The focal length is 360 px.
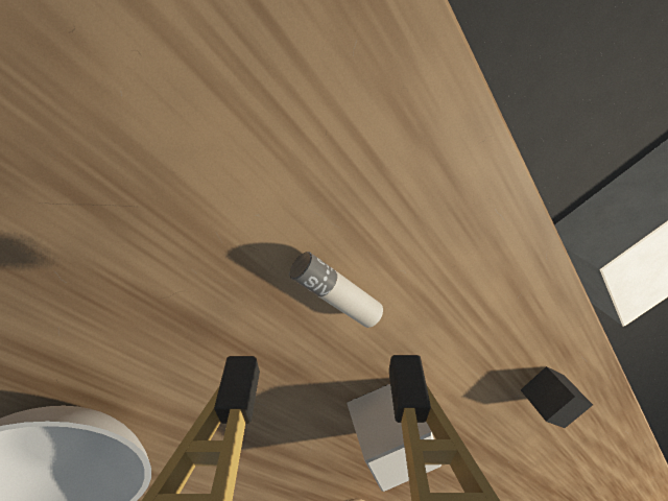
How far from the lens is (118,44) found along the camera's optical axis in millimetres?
111

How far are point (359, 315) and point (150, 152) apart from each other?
11.0 cm

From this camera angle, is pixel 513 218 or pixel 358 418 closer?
pixel 513 218

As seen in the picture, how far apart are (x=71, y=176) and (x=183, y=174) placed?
37 millimetres

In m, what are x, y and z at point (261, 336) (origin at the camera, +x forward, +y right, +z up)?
(0.182, -0.037, -0.044)

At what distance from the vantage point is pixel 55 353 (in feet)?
0.52

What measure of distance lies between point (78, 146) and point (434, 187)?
13.8 cm

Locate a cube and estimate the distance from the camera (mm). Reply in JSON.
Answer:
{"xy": [555, 398], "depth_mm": 245}

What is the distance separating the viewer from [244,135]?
0.434 ft

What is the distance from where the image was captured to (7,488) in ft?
0.58

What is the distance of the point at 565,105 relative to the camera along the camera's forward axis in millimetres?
1021

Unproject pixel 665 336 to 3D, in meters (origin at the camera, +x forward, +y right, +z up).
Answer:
(1.798, 1.656, -0.430)

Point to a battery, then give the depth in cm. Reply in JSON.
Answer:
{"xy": [335, 289], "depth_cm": 16.0}

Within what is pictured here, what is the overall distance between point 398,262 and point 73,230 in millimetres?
138

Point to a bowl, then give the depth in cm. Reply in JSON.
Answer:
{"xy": [70, 456], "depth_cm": 18.7}

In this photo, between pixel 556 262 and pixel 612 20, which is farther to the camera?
pixel 612 20

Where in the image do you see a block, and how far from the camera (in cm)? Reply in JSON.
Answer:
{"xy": [383, 437], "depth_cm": 19.9}

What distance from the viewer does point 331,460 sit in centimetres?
25.4

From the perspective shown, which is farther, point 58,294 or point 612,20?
point 612,20

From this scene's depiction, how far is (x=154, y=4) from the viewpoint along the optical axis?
10.8cm

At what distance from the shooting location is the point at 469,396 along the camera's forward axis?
254 mm
